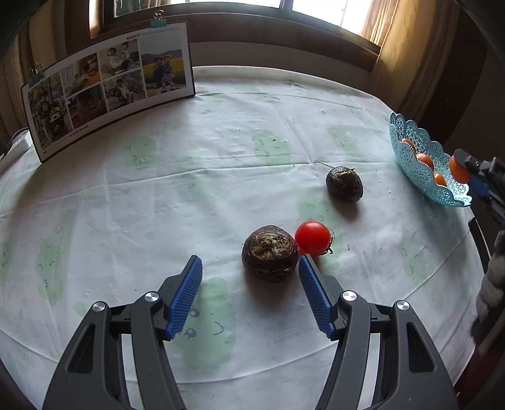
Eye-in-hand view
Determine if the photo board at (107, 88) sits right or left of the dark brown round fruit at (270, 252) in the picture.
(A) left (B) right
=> A
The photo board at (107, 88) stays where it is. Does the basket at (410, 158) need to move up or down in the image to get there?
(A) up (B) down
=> A
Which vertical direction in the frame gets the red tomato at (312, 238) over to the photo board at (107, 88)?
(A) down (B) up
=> B
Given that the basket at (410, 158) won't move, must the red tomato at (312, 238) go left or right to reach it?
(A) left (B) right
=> B
